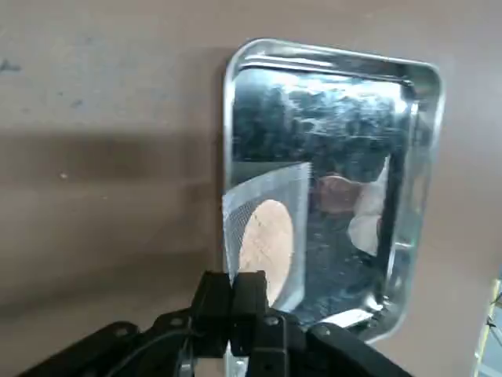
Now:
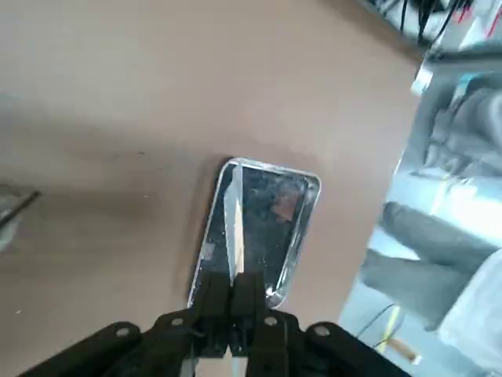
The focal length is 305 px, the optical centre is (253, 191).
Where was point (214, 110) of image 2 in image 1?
out of view
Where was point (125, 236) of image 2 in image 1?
[43, 273]
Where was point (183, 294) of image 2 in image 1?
hidden
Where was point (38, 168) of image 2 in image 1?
out of view
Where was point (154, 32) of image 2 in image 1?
out of view
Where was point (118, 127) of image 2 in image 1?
out of view
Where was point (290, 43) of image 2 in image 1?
out of view
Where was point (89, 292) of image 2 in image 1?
out of view
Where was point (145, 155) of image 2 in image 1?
[23, 69]
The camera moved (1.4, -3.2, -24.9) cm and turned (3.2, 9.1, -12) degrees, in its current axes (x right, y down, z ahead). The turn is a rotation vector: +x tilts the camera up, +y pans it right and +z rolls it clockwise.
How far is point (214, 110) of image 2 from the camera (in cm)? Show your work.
In image 1: out of view, so can't triangulate
Depth by eye ~ 41.6 cm
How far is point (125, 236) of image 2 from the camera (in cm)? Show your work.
In image 1: (43, 273)
Lens distortion: small
Without the rotation = (43, 273) rotated by (-3.2, -9.1, 12) degrees = (-59, 246)
Disparity in x = -59 - 125 = -184 px
Pixels from centre = -59 - 253 = -312 px
Depth = (focal length * move right - pixels from centre * move ahead) / disparity = (305 * 1.4 - (-312) * (-24.9)) / (-184) = (427 - 7768.8) / (-184) = -7341.8 / (-184) = 39.9 cm
